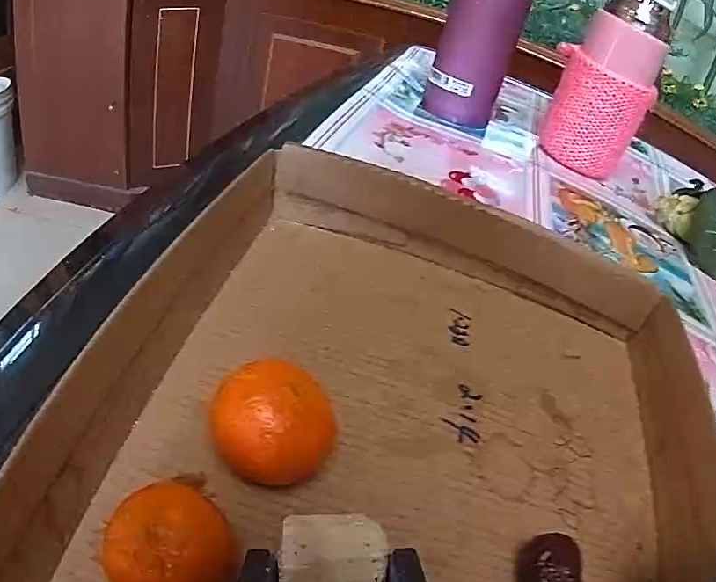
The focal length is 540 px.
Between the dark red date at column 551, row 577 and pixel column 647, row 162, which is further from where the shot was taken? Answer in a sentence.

Checking pixel column 647, row 162 against the dark red date at column 551, row 577, the farther from the camera turns out to be pixel column 647, row 162.

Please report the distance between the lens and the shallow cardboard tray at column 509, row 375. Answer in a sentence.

Seen from the camera, the shallow cardboard tray at column 509, row 375 lies at a depth of 21.1 cm.

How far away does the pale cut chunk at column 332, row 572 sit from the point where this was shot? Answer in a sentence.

In camera coordinates, the pale cut chunk at column 332, row 572 has a depth of 10.2 cm.

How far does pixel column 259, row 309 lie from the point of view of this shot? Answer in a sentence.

Along the camera's viewing axis, pixel column 259, row 309 is 20.8 cm out.

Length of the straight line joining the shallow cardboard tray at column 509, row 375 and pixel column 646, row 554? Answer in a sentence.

In the real scene, the shallow cardboard tray at column 509, row 375 and pixel column 646, row 554 are separated by 8.9 cm, point to point.

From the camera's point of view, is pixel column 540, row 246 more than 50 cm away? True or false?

False.

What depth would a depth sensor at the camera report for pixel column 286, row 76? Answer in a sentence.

The distance between the camera and pixel column 286, row 76 comes out to 132.7 cm.

